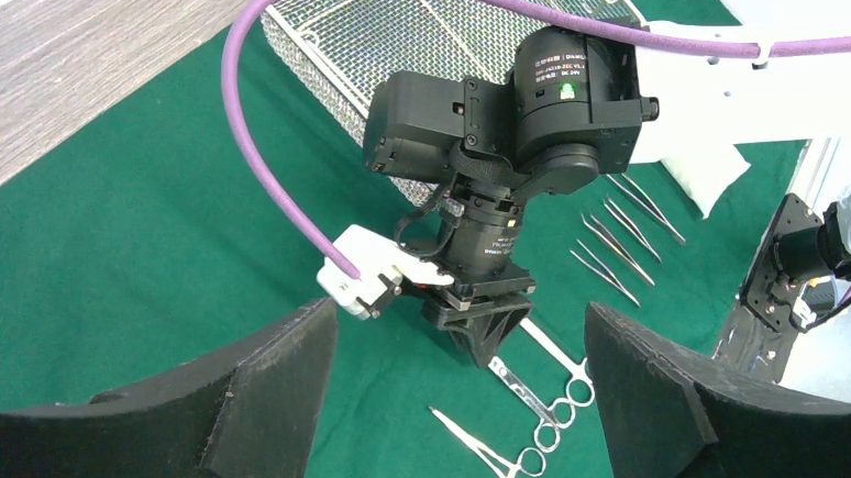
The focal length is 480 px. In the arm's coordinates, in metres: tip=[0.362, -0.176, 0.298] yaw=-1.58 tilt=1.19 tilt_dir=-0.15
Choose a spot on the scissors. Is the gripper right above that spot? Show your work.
Scissors: pixel (516, 468)
Going straight down, the gripper lands at: (354, 364)
Error right in the picture ≈ 0.150 m
Error up in the picture ≈ -0.089 m
Picture right, in the arm's axes = (cos(yaw), sin(yaw)) = (cos(-1.58), sin(-1.58)) = (-0.009, -1.000)
Picture up, in the arm's axes = (-sin(yaw), cos(yaw)) = (1.000, -0.009)
Move = error right · picture right + error up · picture up = 0.150 · (-0.009, -1.000) + (-0.089) · (1.000, -0.009) = (-0.090, -0.149) m
New position = tip + move = (0.362, -0.176) + (-0.090, -0.149) = (0.272, -0.325) m
Length of the move = √((-0.090)² + (-0.149)²) = 0.174 m
Lined up (within 0.02 m)? 0.174 ≥ 0.02, so no
